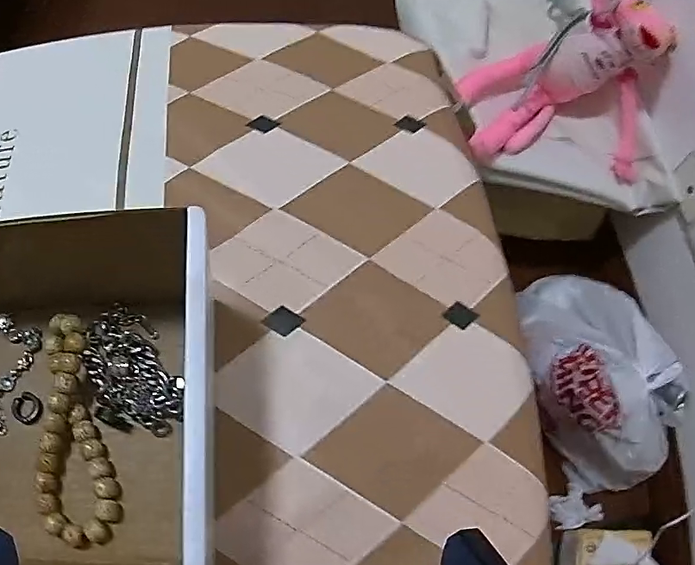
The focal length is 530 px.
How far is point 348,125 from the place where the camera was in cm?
29.6

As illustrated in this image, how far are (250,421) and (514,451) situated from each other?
118 millimetres

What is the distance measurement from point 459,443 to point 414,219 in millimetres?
113

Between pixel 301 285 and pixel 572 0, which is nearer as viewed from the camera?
pixel 301 285

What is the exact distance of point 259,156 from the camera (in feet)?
0.90

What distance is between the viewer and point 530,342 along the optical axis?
65.8 cm

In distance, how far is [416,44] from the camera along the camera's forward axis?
350mm

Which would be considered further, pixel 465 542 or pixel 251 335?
pixel 251 335

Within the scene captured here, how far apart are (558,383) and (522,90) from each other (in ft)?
1.35

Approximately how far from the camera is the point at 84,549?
170mm

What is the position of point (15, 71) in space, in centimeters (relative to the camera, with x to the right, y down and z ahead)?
(-21.0, -15.6, 29.0)

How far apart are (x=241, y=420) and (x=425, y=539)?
0.300ft

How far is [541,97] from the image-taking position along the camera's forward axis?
0.71 m

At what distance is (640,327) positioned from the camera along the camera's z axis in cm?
61.9

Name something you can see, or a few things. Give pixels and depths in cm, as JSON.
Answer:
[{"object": "table", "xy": [360, 333], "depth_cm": 23.6}, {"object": "box", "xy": [198, 393], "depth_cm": 14.1}]

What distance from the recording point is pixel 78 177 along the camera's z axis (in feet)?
0.83

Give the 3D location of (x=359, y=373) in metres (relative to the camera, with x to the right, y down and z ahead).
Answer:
(0.005, 0.039, 0.227)
